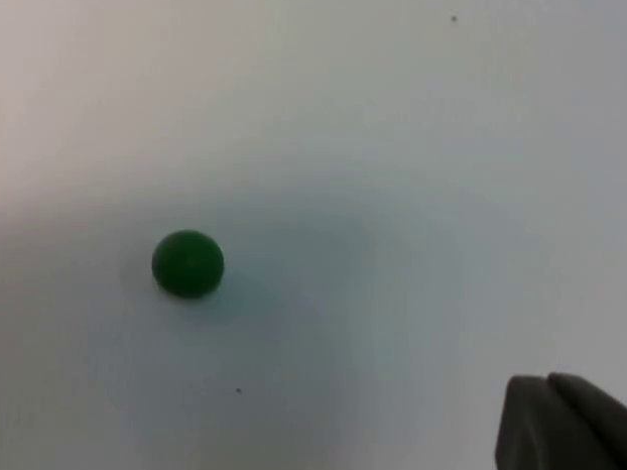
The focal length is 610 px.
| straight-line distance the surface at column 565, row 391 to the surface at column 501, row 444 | 1.7 cm |
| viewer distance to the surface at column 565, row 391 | 10.9 cm |
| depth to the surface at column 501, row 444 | 11.7 cm |
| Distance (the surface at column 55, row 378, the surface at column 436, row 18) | 41.9 cm |
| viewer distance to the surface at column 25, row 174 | 45.8 cm |
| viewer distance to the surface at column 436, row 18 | 54.6 cm |
